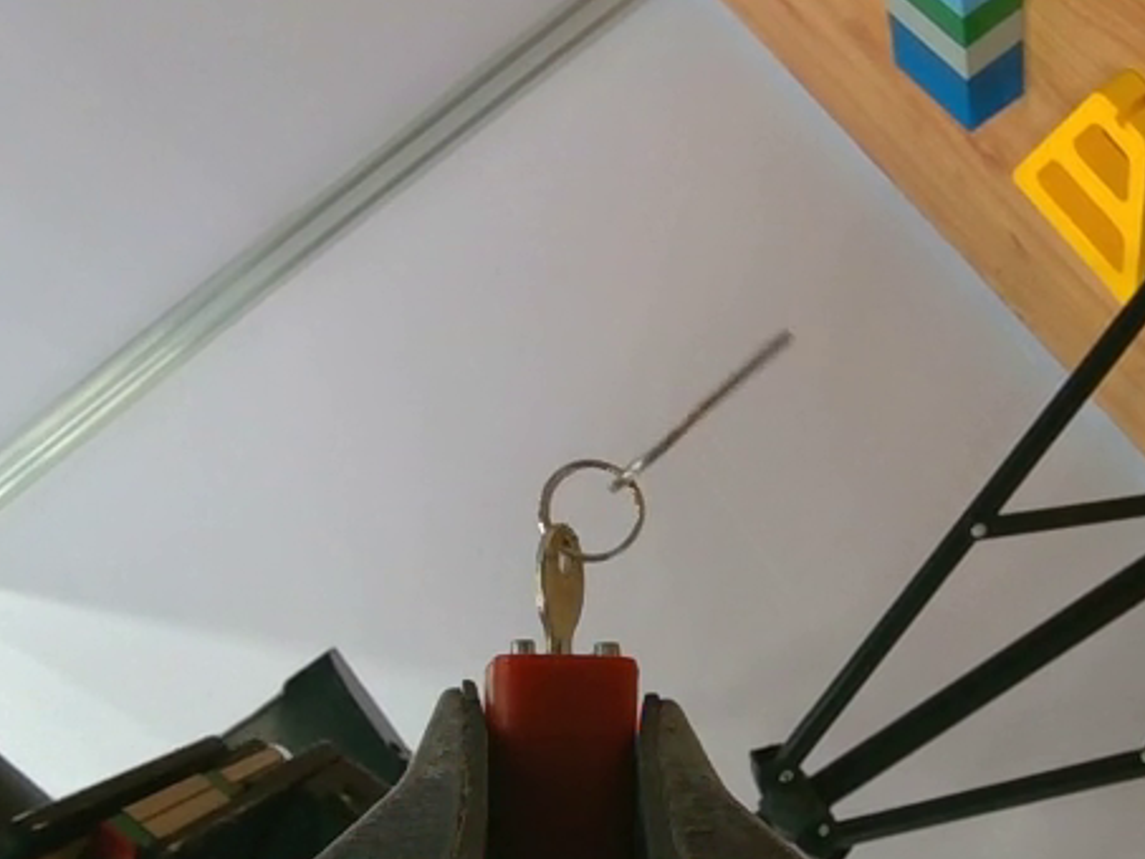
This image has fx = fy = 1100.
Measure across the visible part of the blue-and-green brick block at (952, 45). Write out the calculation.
Physical size ≈ 6.5 cm
Edges: (893, 45), (1022, 45)
Size in pixels = 1022 - 893 = 129 px
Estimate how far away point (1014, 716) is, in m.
0.71
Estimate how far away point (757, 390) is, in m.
0.81
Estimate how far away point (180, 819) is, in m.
0.17
